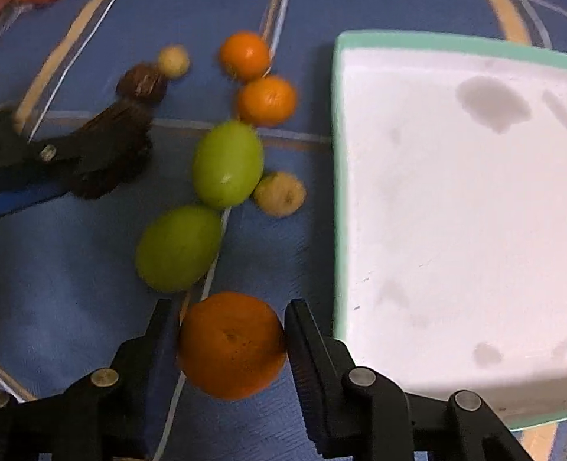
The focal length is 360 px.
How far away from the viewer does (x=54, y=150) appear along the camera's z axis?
11.2cm

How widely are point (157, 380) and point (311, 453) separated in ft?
0.38

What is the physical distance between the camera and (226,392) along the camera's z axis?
110 millimetres

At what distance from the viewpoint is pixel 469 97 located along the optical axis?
21.7 centimetres

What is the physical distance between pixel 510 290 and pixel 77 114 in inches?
13.20

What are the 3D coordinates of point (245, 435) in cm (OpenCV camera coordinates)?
(-1.6, 10.4, 16.2)

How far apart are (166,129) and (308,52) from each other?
0.12 metres

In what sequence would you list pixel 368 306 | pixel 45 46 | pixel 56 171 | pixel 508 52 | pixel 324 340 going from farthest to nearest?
pixel 45 46, pixel 508 52, pixel 368 306, pixel 56 171, pixel 324 340

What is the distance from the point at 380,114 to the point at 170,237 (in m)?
0.15

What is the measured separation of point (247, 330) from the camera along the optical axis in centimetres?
11.1

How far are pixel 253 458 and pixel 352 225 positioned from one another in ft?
0.44

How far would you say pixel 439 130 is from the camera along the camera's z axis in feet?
0.69

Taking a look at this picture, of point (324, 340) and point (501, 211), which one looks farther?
point (501, 211)

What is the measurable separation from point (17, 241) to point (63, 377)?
4.48 inches

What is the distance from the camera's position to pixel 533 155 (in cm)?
19.6

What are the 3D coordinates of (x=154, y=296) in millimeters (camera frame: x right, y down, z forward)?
(-72, 38, 194)

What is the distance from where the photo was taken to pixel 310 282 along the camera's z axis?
7.45 inches

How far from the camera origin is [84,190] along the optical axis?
0.15 meters

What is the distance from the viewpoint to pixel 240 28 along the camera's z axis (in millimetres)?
266

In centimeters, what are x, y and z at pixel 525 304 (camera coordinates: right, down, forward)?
(13.7, 4.2, 16.7)

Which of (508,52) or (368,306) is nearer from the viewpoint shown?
(368,306)

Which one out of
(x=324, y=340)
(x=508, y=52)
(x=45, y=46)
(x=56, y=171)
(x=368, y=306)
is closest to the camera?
(x=324, y=340)

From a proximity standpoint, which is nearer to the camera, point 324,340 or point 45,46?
point 324,340
